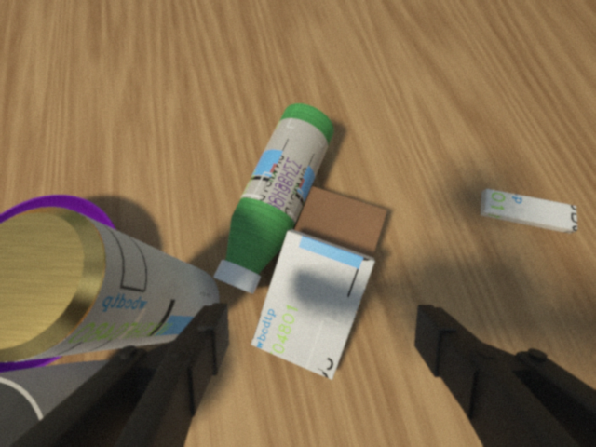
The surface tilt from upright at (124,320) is 0 degrees.
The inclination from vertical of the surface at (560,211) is 90 degrees.
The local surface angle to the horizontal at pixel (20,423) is 87 degrees.
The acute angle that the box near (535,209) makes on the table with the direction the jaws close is 14 degrees.
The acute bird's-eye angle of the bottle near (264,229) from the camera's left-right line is 68 degrees.
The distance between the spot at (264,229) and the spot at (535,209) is 21 cm.
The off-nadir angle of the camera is 19 degrees.
